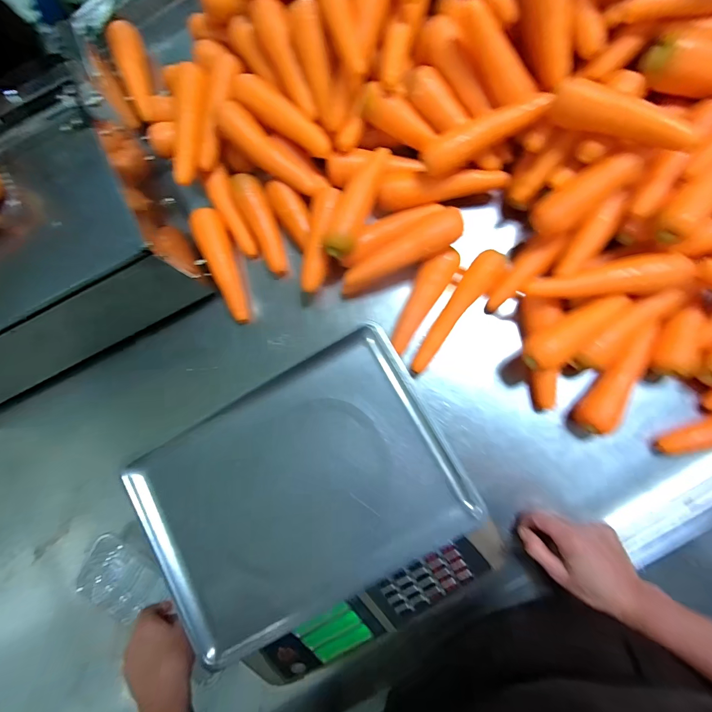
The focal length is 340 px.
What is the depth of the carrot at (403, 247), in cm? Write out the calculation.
Opposite edges: (343, 295), (461, 215)
True span ≈ 18.8 cm
Span in the image = √((461 − 343)² + (295 − 215)²) = 143 px
Distance = focal length × true span / span in the image = 340 × 18.8 / 143 = 44.7 cm
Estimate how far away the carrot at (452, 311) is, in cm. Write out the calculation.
Opposite edges: (505, 255), (410, 370)
True span ≈ 20.2 cm
Span in the image = √((505 − 410)² + (370 − 255)²) = 149 px
Distance = focal length × true span / span in the image = 340 × 20.2 / 149 = 46.1 cm
